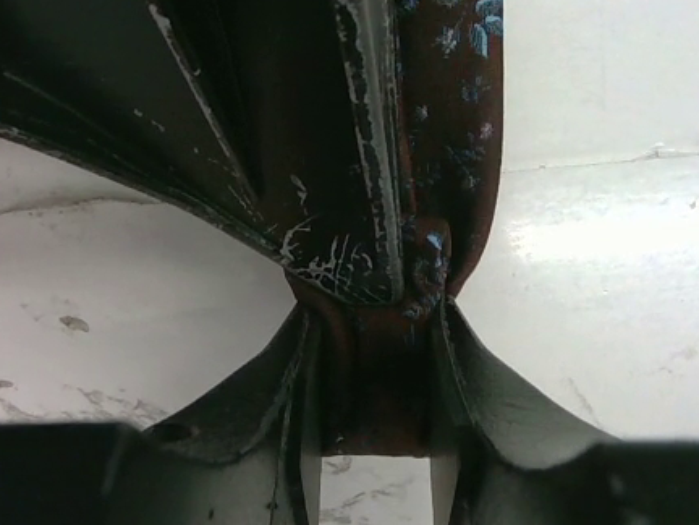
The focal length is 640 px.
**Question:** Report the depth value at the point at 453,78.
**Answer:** roughly 128 millimeters

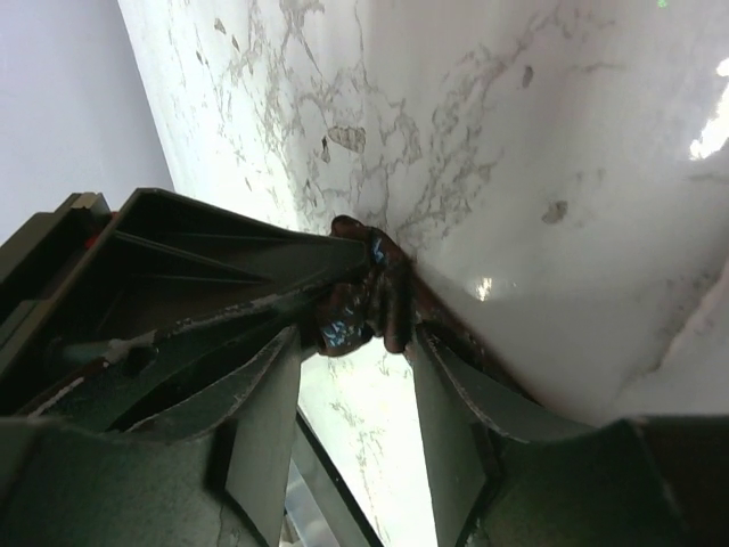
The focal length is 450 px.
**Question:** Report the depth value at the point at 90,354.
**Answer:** roughly 107 millimeters

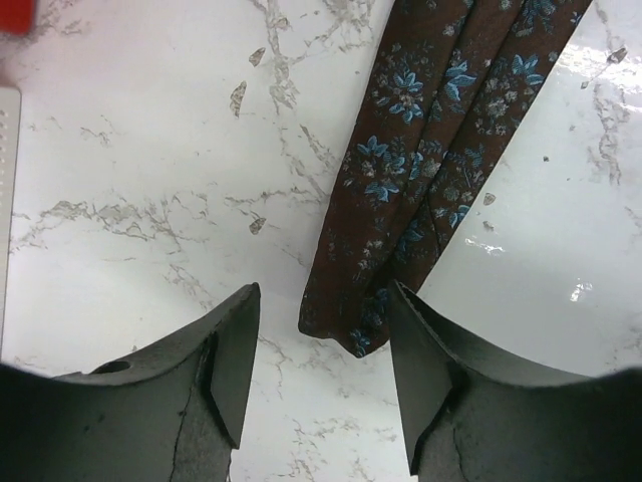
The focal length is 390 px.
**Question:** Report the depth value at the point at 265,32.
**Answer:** roughly 179 millimeters

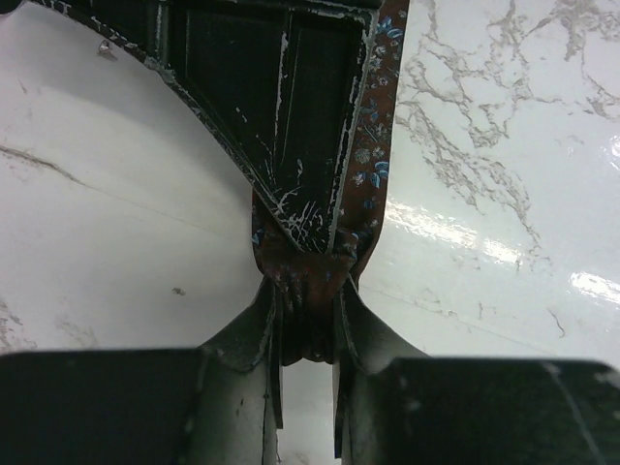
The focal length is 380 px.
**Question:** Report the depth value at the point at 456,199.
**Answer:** roughly 164 millimeters

